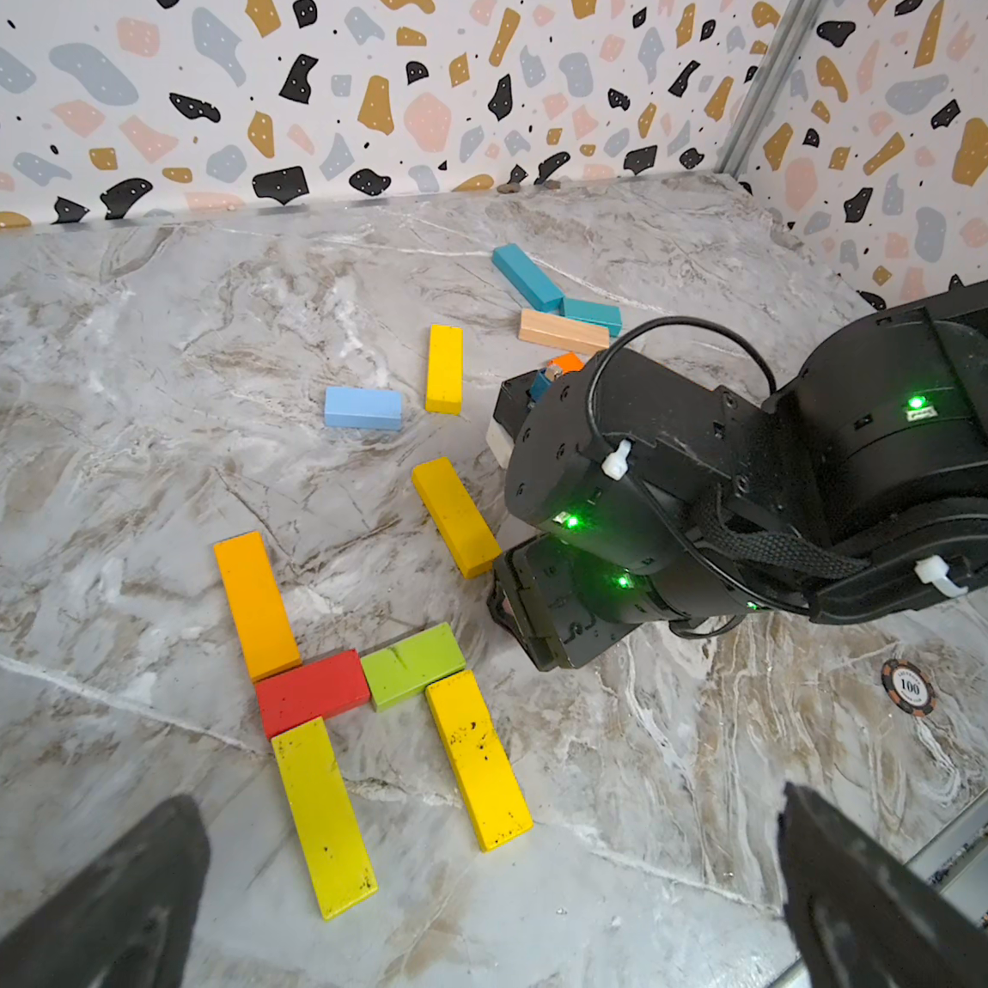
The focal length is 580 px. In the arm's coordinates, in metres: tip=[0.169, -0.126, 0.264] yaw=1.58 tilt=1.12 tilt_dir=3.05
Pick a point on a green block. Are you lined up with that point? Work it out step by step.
Green block: pixel (411, 664)
Where the gripper would land if it went straight down: (386, 910)
Error right in the picture ≈ 0.002 m
Error up in the picture ≈ 0.117 m
Picture right, in the arm's axes = (cos(yaw), sin(yaw)) = (cos(1.58), sin(1.58)) = (-0.009, 1.000)
Picture up, in the arm's axes = (-sin(yaw), cos(yaw)) = (-1.000, -0.009)
Move = error right × picture right + error up × picture up = 0.002 × (-0.009, 1.000) + 0.117 × (-1.000, -0.009) = (-0.117, 0.001) m
Goal = tip + move = (0.169, -0.126) + (-0.117, 0.001) = (0.052, -0.125) m
Length of the move = √((-0.117)² + 0.001²) = 0.117 m
Lined up (within 0.02 m)? 0.117 ≥ 0.02, so no
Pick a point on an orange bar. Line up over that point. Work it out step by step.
Orange bar: pixel (258, 602)
Where the gripper would land if it went straight down: (386, 910)
Error right in the picture ≈ -0.095 m
Error up in the picture ≈ 0.147 m
Picture right, in the arm's axes = (cos(yaw), sin(yaw)) = (cos(1.58), sin(1.58)) = (-0.009, 1.000)
Picture up, in the arm's axes = (-sin(yaw), cos(yaw)) = (-1.000, -0.009)
Move = error right × picture right + error up × picture up = -0.095 × (-0.009, 1.000) + 0.147 × (-1.000, -0.009) = (-0.146, -0.096) m
Goal = tip + move = (0.169, -0.126) + (-0.146, -0.096) = (0.023, -0.222) m
Length of the move = √((-0.146)² + (-0.096)²) = 0.175 m
Lined up already (within 0.02 m)? 0.175 ≥ 0.02, so no
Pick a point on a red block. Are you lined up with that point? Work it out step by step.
Red block: pixel (312, 691)
Where the gripper would land if it went straight down: (386, 910)
Error right in the picture ≈ -0.054 m
Error up in the picture ≈ 0.099 m
Picture right, in the arm's axes = (cos(yaw), sin(yaw)) = (cos(1.58), sin(1.58)) = (-0.009, 1.000)
Picture up, in the arm's axes = (-sin(yaw), cos(yaw)) = (-1.000, -0.009)
Move = error right × picture right + error up × picture up = -0.054 × (-0.009, 1.000) + 0.099 × (-1.000, -0.009) = (-0.099, -0.055) m
Goal = tip + move = (0.169, -0.126) + (-0.099, -0.055) = (0.070, -0.181) m
Length of the move = √((-0.099)² + (-0.055)²) = 0.113 m
Lined up (within 0.02 m)? 0.113 ≥ 0.02, so no
